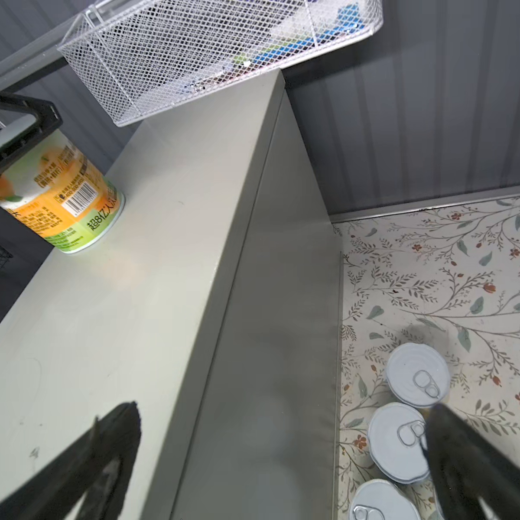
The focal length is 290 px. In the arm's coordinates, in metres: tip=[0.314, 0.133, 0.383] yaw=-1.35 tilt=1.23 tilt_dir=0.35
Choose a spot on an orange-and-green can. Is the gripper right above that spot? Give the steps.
Orange-and-green can: at (61, 198)
Going straight down, the gripper lands at: (386, 500)
Offset right in the image: about -0.177 m
Offset up in the image: about 0.165 m
Image right, in the arm's axes = (cos(yaw), sin(yaw)) = (cos(-1.35), sin(-1.35)) = (0.219, -0.976)
Image up, in the arm's axes = (-sin(yaw), cos(yaw)) = (0.976, 0.219)
Move = offset right * image right + offset up * image up = -0.177 * (0.219, -0.976) + 0.165 * (0.976, 0.219) = (0.122, 0.209) m
Target = tip + move = (0.314, 0.133) + (0.122, 0.209) = (0.436, 0.342) m
Distance to move = sqrt(0.122^2 + 0.209^2) = 0.242 m
Lined up (within 0.02 m)? 0.242 >= 0.02, so no
